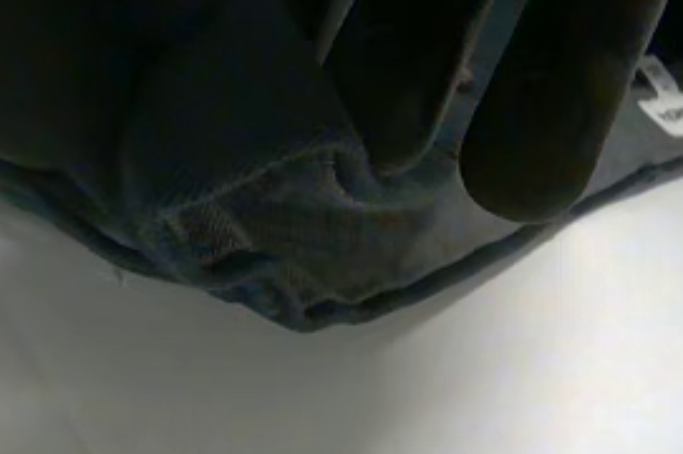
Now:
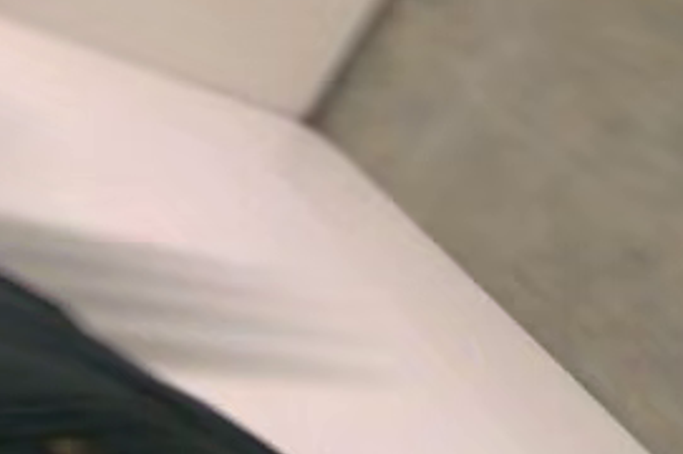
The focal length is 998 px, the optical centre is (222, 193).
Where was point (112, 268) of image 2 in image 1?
out of view
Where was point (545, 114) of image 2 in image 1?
out of view
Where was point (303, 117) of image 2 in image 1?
out of view
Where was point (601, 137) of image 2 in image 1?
out of view
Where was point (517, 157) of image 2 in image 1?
out of view
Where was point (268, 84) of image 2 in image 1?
out of view
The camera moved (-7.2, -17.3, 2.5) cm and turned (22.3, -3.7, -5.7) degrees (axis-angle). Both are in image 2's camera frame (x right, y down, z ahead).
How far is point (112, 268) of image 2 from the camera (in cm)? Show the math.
Match in image 1: out of view, so can't triangulate
Depth ≈ 48.7 cm
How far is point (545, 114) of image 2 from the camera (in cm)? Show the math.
Match in image 1: out of view, so can't triangulate
Depth ≈ 80.3 cm
